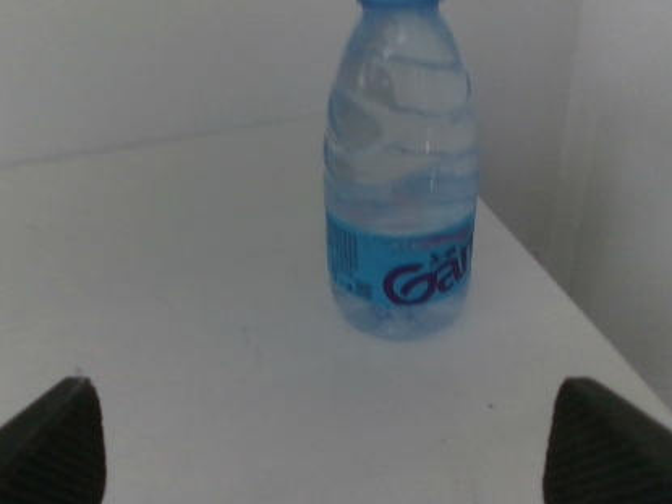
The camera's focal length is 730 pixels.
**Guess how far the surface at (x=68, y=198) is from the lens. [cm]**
46.4 centimetres.

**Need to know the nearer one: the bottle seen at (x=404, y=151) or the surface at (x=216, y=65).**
The bottle seen at (x=404, y=151).

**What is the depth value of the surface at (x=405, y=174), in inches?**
11.2 inches.

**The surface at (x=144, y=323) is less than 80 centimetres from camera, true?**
Yes.

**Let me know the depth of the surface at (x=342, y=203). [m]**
0.296 metres.

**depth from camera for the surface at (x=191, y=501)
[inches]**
10.5 inches.

